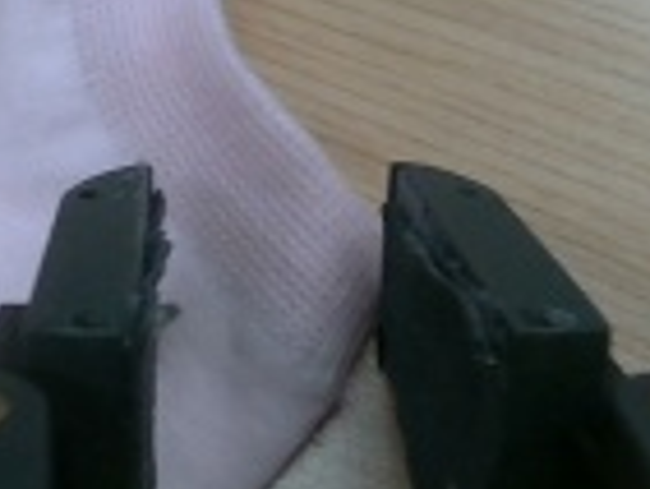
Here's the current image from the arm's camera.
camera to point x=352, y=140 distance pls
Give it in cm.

12.5 centimeters

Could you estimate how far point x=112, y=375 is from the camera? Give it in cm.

7.0 centimeters

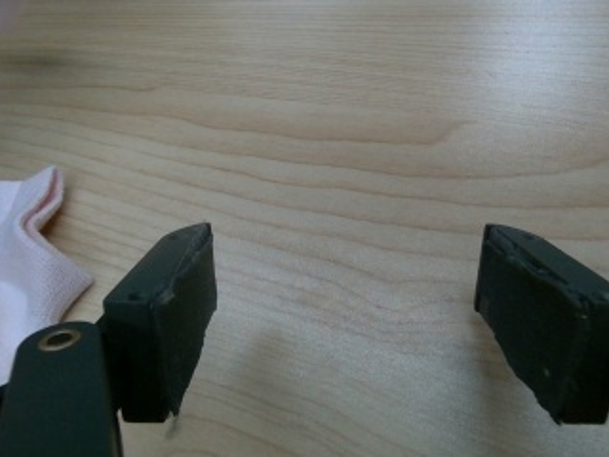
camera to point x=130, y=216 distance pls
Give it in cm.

14.9 centimeters

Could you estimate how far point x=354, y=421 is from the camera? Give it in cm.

9.9 centimeters

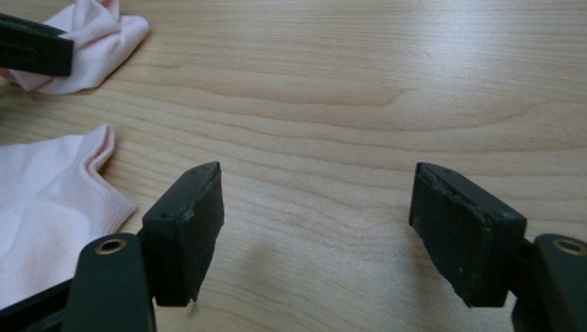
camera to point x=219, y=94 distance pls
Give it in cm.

16.4 centimeters

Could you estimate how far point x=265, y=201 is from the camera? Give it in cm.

12.5 centimeters

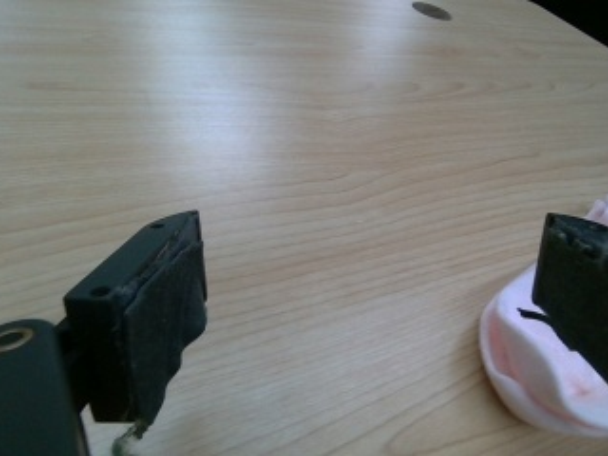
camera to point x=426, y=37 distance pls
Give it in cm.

40.1 centimeters

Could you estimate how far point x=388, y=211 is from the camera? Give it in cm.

21.1 centimeters

